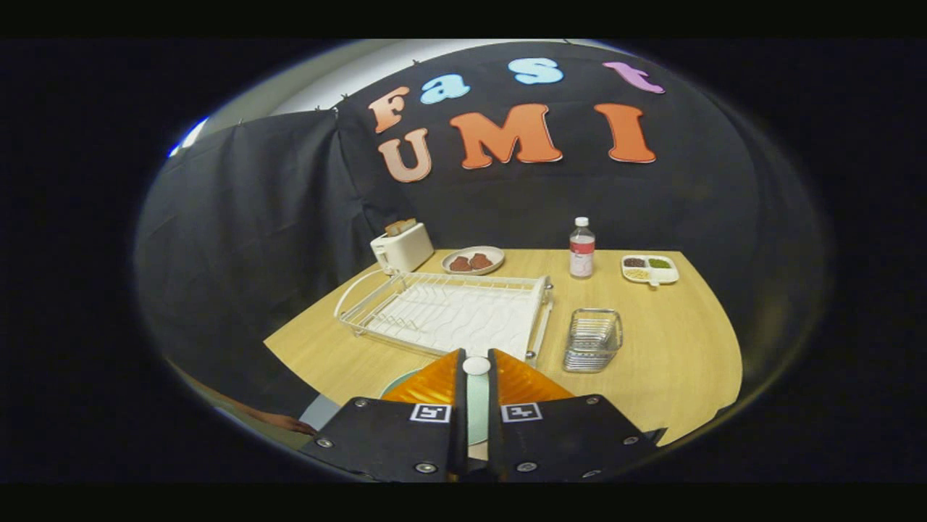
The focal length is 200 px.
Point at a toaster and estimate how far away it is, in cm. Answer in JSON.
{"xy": [403, 251], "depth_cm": 68.9}
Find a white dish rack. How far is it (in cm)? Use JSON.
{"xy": [442, 312], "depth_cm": 47.9}
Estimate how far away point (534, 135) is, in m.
0.62
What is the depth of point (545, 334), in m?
0.35
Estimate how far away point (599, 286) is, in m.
0.42
